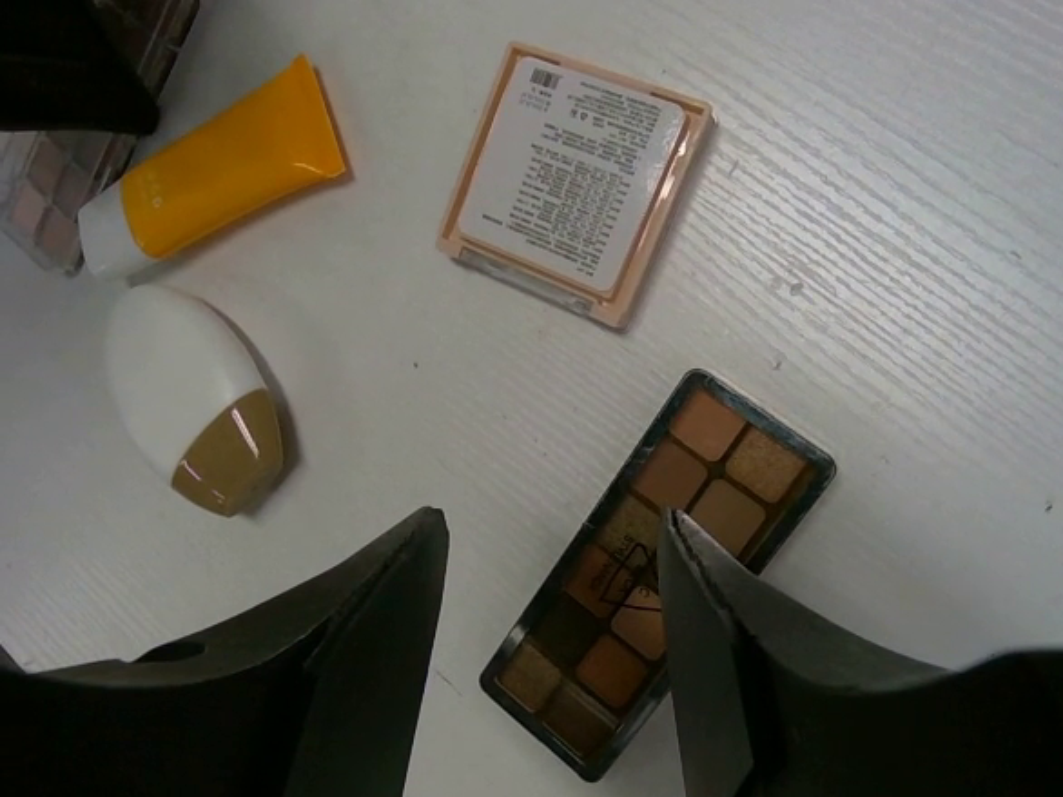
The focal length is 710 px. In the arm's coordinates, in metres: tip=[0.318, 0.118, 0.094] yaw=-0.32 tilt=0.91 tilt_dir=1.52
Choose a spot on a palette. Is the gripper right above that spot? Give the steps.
Palette: pixel (577, 667)
Where the gripper would land: (641, 495)
Gap right in the image: about -0.021 m
Gap up in the image: about -0.058 m
Image right, in the arm's axes = (cos(yaw), sin(yaw)) = (cos(-0.32), sin(-0.32)) = (0.949, -0.315)
Image up, in the arm's axes = (-sin(yaw), cos(yaw)) = (0.315, 0.949)
Move = gap right * image right + gap up * image up = -0.021 * (0.949, -0.315) + (-0.058) * (0.315, 0.949) = (-0.038, -0.048) m
Goal = tip + move = (0.318, 0.118) + (-0.038, -0.048) = (0.280, 0.070) m
Distance to move = sqrt((-0.038)^2 + (-0.048)^2) = 0.061 m
Lined up (within 0.02 m)? 0.061 >= 0.02, so no
